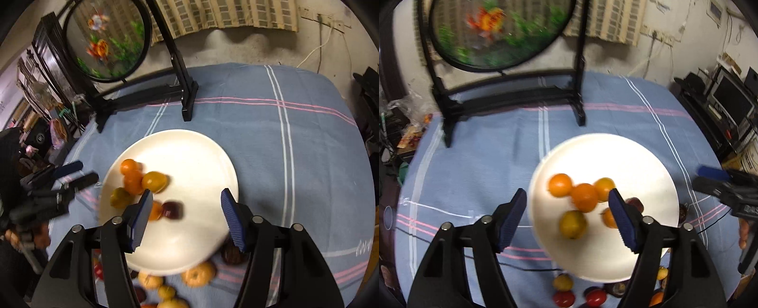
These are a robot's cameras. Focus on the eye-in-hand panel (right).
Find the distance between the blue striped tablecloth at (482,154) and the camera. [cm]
26.8 centimeters
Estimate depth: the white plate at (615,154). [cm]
27.8 centimeters
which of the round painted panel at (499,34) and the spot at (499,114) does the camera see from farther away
the spot at (499,114)
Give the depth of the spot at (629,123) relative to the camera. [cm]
34.7 centimeters
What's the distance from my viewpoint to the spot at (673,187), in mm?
223 millimeters
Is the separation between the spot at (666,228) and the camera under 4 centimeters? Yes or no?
no
